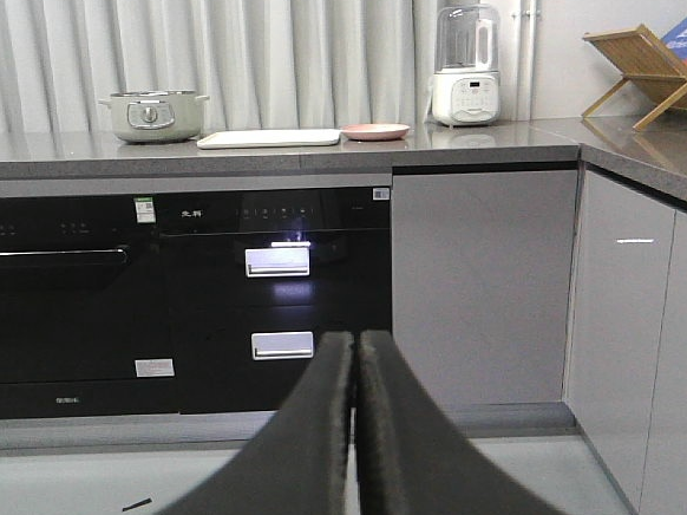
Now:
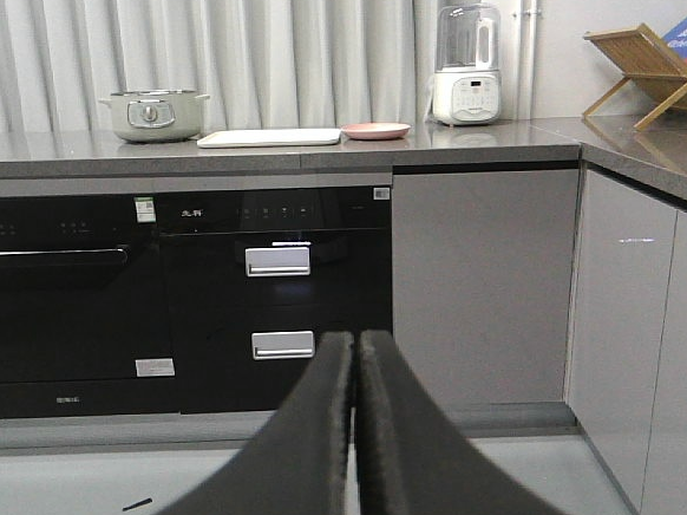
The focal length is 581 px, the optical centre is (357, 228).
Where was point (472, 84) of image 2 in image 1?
[471, 85]
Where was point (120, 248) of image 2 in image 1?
[120, 249]
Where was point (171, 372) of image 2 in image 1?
[171, 373]
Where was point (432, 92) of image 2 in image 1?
[431, 93]
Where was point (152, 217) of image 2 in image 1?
[152, 218]
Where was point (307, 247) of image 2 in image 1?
[306, 248]
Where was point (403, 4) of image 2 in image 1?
[402, 5]
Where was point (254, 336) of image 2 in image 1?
[254, 336]
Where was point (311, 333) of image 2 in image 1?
[310, 334]
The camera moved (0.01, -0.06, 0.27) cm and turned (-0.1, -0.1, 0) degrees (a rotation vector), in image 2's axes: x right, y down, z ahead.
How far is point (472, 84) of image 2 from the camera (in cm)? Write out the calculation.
In image 1: (471, 85)
Lens distortion: small
Without the rotation = (471, 85) rotated by (0.1, 0.1, 0) degrees = (472, 84)
Shift in x = 472 - 472 = 0 px, too small to triangulate
Depth ≈ 168.9 cm
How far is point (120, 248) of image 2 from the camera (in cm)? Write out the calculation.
In image 1: (120, 249)
Lens distortion: small
Without the rotation = (120, 249) rotated by (0.1, 0.1, 0) degrees = (121, 248)
Shift in x = 121 - 120 = 1 px, too small to triangulate
Depth ≈ 148.6 cm
